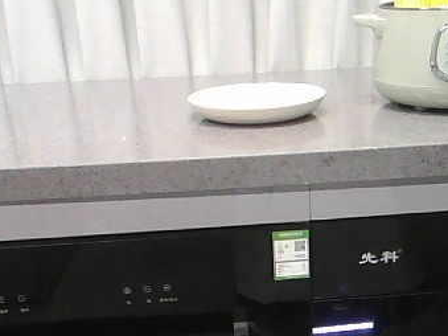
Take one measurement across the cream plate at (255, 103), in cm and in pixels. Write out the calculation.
Actual span ≈ 17.8 cm
Opposite edges: (190, 103), (319, 103)
Apparent span = 319 - 190 = 129 px
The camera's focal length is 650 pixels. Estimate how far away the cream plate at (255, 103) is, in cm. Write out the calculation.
Distance from the camera = focal length * actual span / apparent span = 650 * 17.8 / 129 = 89.7 cm
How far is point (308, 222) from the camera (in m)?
0.795
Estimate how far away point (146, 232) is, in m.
0.786
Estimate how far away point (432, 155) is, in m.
0.757
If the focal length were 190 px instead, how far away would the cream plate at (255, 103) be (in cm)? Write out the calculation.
Distance from the camera = focal length * actual span / apparent span = 190 * 17.8 / 129 = 26.2 cm
